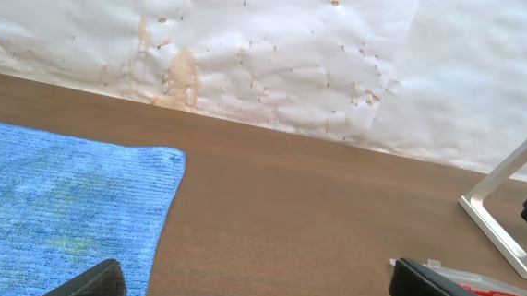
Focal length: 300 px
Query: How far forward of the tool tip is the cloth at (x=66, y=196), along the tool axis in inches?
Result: 7.9 inches
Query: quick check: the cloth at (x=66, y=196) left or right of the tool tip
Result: left
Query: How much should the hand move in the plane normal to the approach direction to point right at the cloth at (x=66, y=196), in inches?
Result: left by 8.7 inches / down by 4.2 inches
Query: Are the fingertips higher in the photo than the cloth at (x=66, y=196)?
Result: no
